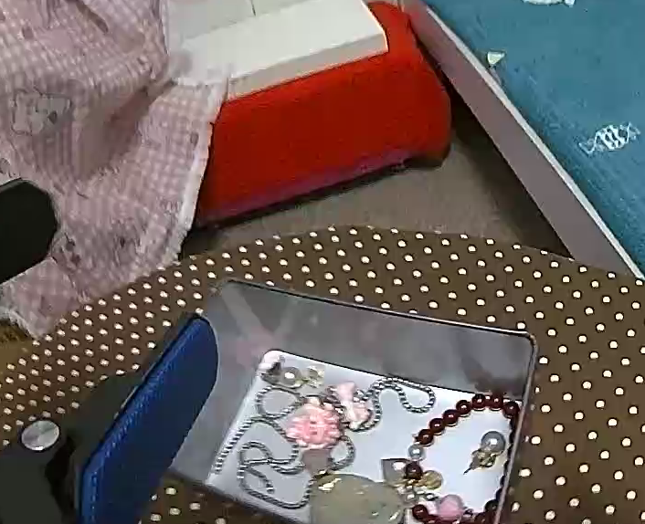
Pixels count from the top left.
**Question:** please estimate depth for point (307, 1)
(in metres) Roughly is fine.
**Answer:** around 1.34 m

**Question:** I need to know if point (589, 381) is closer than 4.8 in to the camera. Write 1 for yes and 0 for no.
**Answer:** 0

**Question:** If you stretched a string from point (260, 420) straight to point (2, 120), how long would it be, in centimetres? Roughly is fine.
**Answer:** around 70 cm

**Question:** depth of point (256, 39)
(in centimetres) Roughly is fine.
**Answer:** around 126 cm

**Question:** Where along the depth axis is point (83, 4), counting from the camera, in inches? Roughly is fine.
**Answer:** around 37 in

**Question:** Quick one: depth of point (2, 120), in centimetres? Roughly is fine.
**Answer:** around 74 cm

